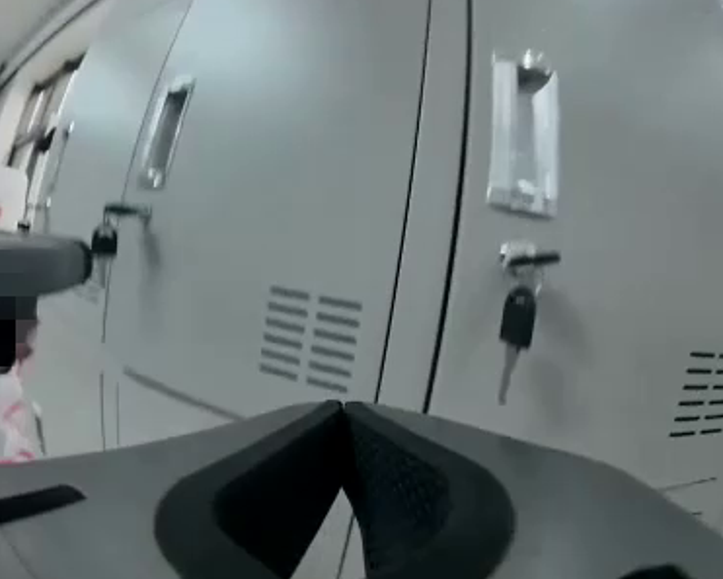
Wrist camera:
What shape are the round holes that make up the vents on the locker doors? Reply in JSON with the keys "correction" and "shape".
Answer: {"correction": "the vent holes are not round", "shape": "narrow horizontal slots"}
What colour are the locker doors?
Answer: The locker doors are grey.
Please tell me the depth of the spot at pixel column 573, row 242 as seen from the camera.
Answer: about 15.3cm
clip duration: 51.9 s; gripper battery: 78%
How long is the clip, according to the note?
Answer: 51.9 s
Depth to the door at column 607, row 240, please.
Answer: about 14.9cm
Which one is more in the foreground, the spot at pixel column 322, row 133 or the spot at pixel column 84, row 221?
Answer: the spot at pixel column 322, row 133
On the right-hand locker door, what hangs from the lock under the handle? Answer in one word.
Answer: Key
